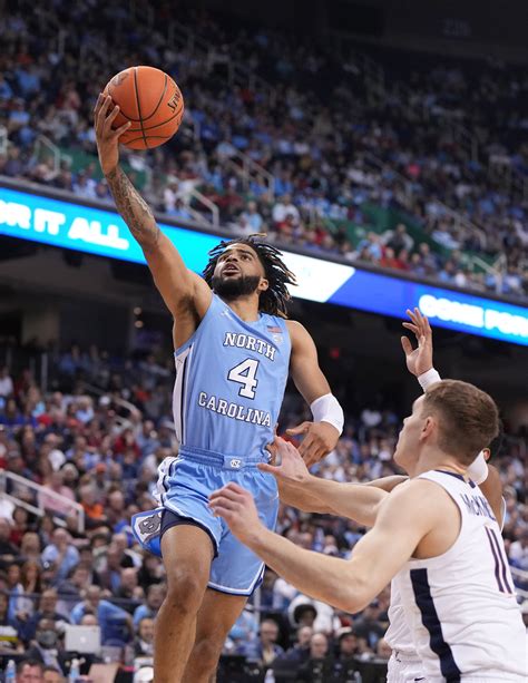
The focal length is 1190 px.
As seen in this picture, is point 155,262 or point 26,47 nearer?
point 155,262

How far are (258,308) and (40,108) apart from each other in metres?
14.8

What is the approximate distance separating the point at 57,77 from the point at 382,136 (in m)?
9.47

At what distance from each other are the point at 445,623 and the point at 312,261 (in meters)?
15.7

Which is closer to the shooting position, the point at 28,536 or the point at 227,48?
the point at 28,536

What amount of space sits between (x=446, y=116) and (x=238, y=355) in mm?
26621

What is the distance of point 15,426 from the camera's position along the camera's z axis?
15492mm

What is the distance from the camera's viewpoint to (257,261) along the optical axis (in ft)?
19.9

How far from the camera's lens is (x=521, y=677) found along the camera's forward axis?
3652 millimetres

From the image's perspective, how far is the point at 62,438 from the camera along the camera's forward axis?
50.5 ft

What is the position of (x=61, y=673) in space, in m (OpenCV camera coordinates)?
(-1.56, 2.55, 9.16)

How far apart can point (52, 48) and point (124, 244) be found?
23.9 ft

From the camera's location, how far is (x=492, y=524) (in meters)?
3.81

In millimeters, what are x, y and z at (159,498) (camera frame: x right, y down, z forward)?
(-477, 719, 5453)

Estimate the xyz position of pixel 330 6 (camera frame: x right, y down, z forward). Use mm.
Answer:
(1855, -9385, 33344)

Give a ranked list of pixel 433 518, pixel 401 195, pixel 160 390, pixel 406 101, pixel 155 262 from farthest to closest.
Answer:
pixel 406 101 > pixel 401 195 > pixel 160 390 > pixel 155 262 > pixel 433 518

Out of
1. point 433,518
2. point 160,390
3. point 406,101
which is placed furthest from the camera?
point 406,101

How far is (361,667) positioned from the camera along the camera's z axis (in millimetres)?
10141

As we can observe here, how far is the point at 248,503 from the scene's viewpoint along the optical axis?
11.2 ft

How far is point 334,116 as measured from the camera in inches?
1113

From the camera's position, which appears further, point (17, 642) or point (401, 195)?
point (401, 195)

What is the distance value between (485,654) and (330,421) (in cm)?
229

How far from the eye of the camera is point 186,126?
2306cm
